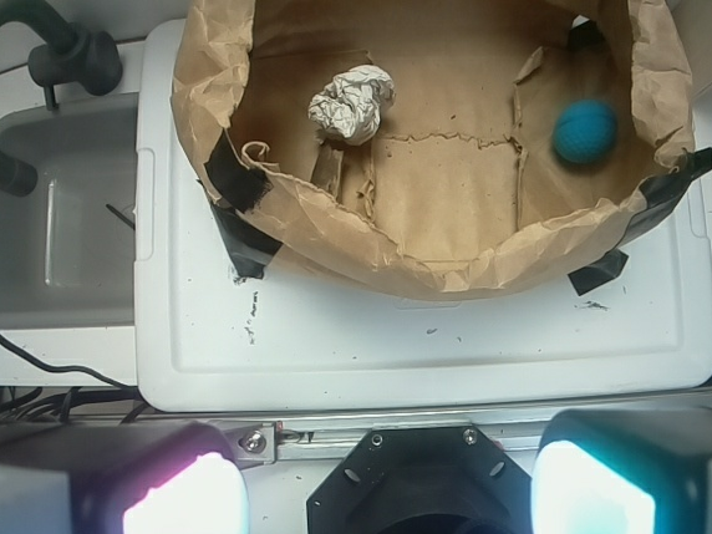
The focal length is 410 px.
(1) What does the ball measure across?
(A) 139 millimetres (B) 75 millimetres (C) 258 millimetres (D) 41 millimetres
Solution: D
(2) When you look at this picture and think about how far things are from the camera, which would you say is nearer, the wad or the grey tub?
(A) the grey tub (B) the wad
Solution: B
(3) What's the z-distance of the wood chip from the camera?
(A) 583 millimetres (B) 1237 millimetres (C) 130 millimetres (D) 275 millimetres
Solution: D
